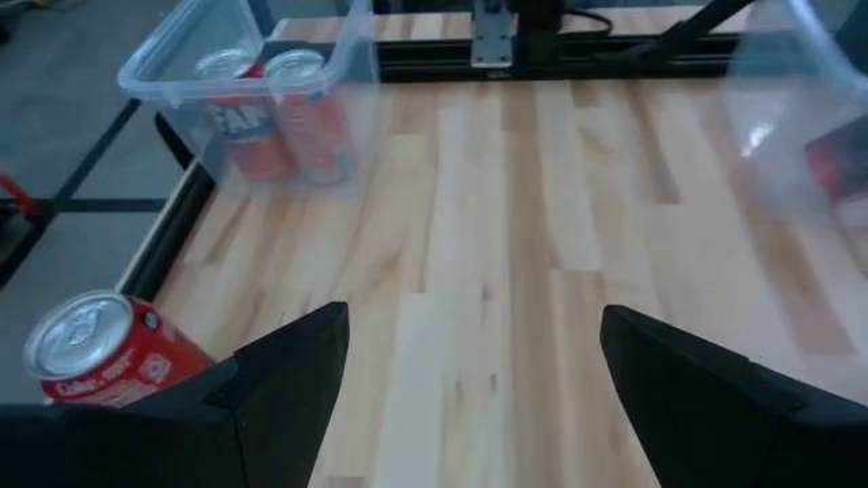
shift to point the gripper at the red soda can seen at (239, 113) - 18.3 cm to the left and 3.6 cm up.
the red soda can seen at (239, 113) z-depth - 37.7 cm.
